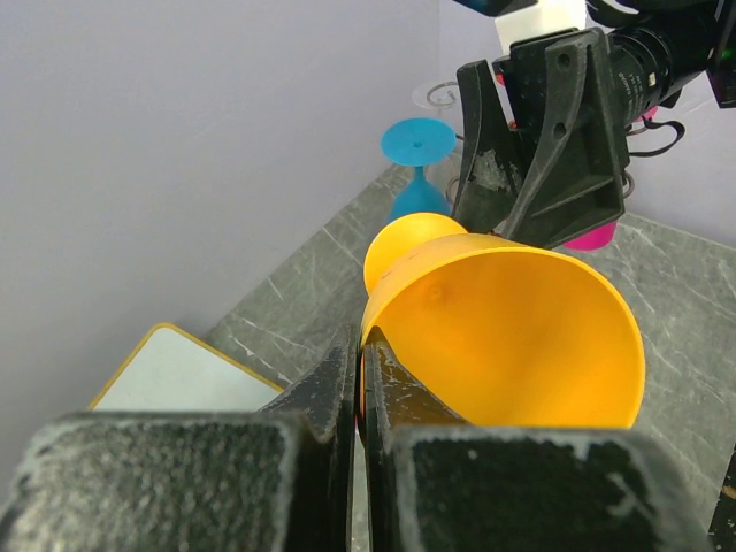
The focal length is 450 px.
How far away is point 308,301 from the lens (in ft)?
2.512

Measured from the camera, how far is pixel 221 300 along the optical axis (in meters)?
0.747

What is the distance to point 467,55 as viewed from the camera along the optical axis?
0.856m

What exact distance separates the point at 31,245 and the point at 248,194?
0.968 feet

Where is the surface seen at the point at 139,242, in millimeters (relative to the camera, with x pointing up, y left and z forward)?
(48, 297, 585)

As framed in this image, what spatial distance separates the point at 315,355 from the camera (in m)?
0.698

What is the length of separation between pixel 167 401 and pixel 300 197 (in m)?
0.399

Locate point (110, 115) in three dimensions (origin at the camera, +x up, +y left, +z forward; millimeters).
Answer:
(179, 280, 489)

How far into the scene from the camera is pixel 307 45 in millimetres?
656

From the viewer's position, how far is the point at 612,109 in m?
0.236

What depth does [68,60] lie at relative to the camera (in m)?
0.436

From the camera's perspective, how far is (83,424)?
0.037 m

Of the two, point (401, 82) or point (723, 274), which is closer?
point (723, 274)

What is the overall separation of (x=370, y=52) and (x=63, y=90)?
48.6 centimetres

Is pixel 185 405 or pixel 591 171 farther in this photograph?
pixel 185 405

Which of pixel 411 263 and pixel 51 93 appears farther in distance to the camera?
pixel 51 93

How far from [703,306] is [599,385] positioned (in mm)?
684

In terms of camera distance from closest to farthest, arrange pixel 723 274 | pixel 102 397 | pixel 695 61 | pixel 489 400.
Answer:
pixel 489 400 < pixel 695 61 < pixel 102 397 < pixel 723 274

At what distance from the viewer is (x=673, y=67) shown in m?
0.268

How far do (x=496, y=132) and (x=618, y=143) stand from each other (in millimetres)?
73

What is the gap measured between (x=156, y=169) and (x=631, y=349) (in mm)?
570

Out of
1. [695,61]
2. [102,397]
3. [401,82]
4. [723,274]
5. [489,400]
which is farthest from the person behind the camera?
[401,82]

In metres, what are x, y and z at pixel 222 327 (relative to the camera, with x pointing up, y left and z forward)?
(-0.081, 0.242, 0.753)
